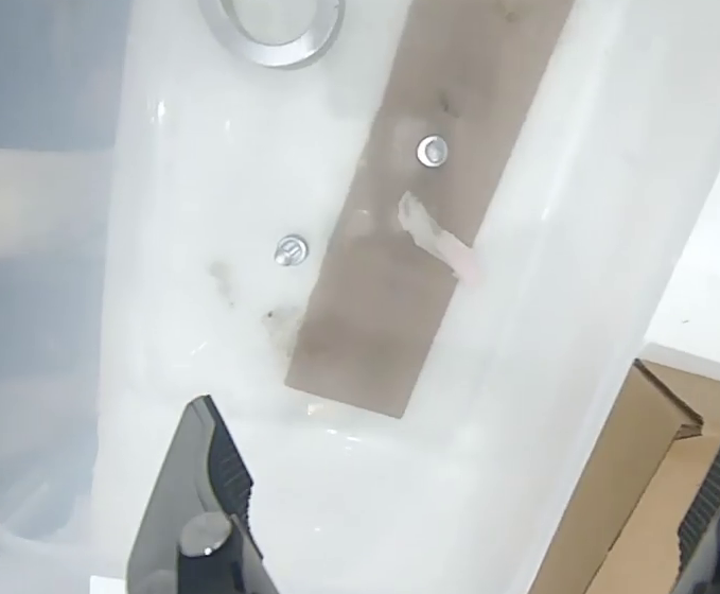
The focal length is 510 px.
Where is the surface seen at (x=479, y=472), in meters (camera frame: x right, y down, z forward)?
(0.072, 0.100, 0.277)

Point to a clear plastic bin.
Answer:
[23, 309]

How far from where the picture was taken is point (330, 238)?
23.8cm

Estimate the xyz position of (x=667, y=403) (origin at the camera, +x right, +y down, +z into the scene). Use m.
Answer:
(0.141, 0.046, 0.205)

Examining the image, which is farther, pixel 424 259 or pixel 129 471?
pixel 129 471

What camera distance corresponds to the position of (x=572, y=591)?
23.2 cm

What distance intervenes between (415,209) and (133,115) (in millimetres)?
119

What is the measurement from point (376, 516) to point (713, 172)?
25.4 cm

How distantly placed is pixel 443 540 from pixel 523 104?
0.246 m

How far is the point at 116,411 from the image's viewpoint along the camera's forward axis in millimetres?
273

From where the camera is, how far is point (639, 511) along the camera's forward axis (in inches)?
8.02

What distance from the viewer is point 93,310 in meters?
0.253

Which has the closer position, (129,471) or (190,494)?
(190,494)

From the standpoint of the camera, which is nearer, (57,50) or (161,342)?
(57,50)

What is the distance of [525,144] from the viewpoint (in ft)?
0.718

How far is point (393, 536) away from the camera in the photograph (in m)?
0.296

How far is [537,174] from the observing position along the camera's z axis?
0.222m

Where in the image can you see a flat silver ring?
[269, 3]

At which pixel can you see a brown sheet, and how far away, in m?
(489, 23), 0.206 m

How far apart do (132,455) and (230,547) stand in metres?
0.227
